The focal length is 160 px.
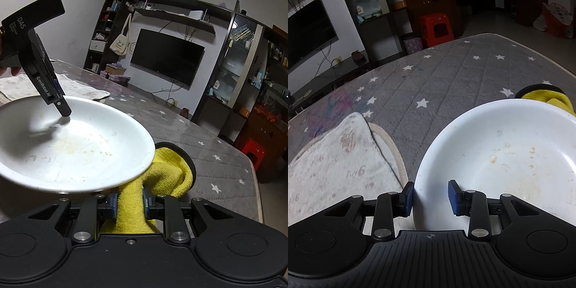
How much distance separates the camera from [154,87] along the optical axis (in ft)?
7.979

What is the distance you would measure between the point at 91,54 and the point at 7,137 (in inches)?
111.04

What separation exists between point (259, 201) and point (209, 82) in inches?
66.88

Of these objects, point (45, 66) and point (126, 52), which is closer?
point (45, 66)

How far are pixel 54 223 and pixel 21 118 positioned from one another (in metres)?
0.195

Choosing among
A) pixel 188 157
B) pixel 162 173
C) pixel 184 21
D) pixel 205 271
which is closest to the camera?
pixel 205 271

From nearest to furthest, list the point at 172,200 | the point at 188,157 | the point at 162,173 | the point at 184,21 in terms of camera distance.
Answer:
the point at 172,200 < the point at 162,173 < the point at 188,157 < the point at 184,21

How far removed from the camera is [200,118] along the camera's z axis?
6.920ft

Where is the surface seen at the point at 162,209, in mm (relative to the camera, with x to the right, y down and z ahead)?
(11, 39, 94)

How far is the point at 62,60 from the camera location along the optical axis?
2.061m

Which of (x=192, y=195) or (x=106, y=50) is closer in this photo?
(x=192, y=195)

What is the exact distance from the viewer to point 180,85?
2226 mm

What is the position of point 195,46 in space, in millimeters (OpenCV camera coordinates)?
(729, -1320, 1904)

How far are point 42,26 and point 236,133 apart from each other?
290.5cm

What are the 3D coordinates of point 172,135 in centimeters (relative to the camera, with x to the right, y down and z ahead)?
(6.6, -1.9, 38.7)

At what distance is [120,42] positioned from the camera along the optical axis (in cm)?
228.4

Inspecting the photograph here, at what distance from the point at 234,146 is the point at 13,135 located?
2.153 m

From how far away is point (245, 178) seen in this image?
0.349 m

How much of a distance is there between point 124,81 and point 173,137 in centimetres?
239.7

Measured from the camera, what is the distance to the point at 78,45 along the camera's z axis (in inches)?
84.00

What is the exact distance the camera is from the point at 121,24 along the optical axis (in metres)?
2.146

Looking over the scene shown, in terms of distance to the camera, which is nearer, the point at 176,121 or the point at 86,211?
the point at 86,211

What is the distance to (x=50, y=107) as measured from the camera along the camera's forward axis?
227 millimetres
